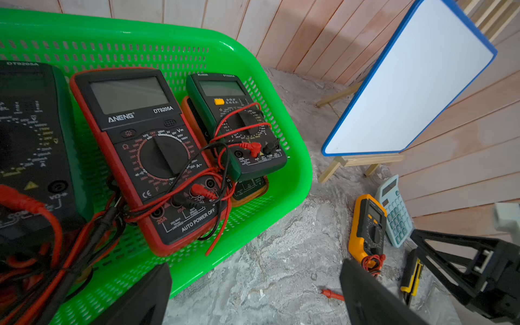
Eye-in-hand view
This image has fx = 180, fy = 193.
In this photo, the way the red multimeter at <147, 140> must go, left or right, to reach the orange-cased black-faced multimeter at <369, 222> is right.
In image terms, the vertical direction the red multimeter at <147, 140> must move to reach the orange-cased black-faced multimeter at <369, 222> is down.
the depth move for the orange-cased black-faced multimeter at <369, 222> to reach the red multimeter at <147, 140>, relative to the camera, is closer
